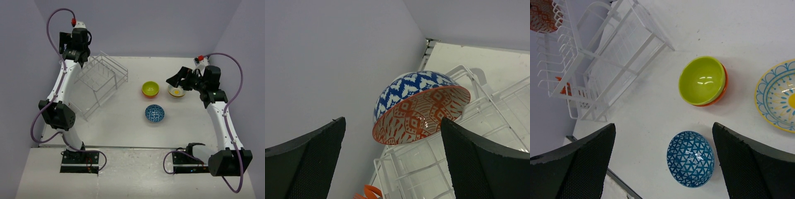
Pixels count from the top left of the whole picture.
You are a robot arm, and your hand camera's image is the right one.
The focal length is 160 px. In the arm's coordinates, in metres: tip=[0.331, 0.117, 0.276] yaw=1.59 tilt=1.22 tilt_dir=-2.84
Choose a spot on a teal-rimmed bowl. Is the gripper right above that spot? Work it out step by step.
Teal-rimmed bowl: pixel (778, 95)
Going straight down, the gripper lands at: (739, 134)
Gap right in the image ~ 0.083 m
Gap up in the image ~ 0.067 m
Image right, in the arm's axes = (cos(yaw), sin(yaw)) = (cos(1.59), sin(1.59)) = (-0.019, 1.000)
Image up, in the arm's axes = (-sin(yaw), cos(yaw)) = (-1.000, -0.019)
Move = gap right * image right + gap up * image up = 0.083 * (-0.019, 1.000) + 0.067 * (-1.000, -0.019) = (-0.069, 0.082) m
Goal = tip + move = (0.331, 0.117) + (-0.069, 0.082) = (0.262, 0.199) m
Length of the move = sqrt((-0.069)**2 + 0.082**2) = 0.107 m
Lined up (within 0.02 m)? 0.107 >= 0.02, so no
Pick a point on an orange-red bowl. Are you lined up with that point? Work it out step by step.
Orange-red bowl: pixel (725, 88)
Going straight down, the gripper lands at: (739, 134)
Gap right in the image ~ -0.003 m
Gap up in the image ~ 0.091 m
Image right, in the arm's axes = (cos(yaw), sin(yaw)) = (cos(1.59), sin(1.59)) = (-0.019, 1.000)
Image up, in the arm's axes = (-sin(yaw), cos(yaw)) = (-1.000, -0.019)
Move = gap right * image right + gap up * image up = -0.003 * (-0.019, 1.000) + 0.091 * (-1.000, -0.019) = (-0.091, -0.005) m
Goal = tip + move = (0.331, 0.117) + (-0.091, -0.005) = (0.240, 0.112) m
Length of the move = sqrt((-0.091)**2 + (-0.005)**2) = 0.091 m
Lined up (within 0.02 m)? 0.091 >= 0.02, so no
